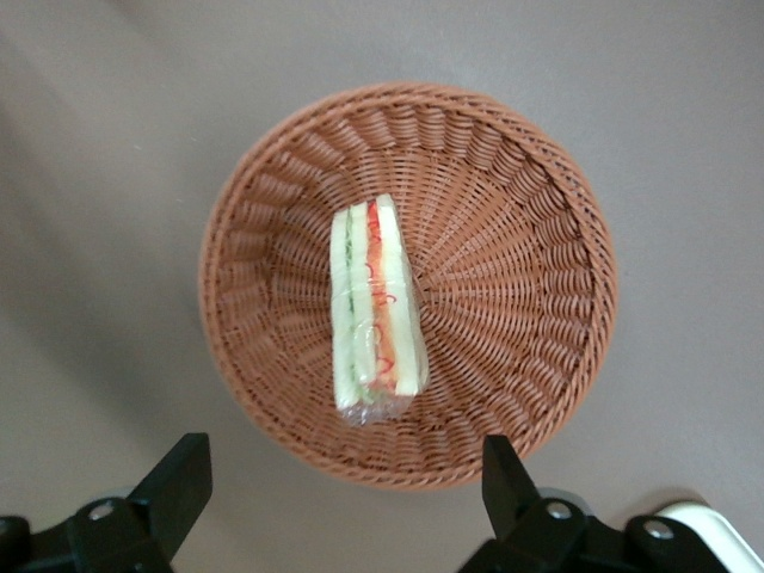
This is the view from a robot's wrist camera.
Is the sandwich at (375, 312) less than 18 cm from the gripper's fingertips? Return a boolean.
true
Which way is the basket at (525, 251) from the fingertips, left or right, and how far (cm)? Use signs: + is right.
+12.0
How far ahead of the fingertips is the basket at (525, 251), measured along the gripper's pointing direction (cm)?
19.8
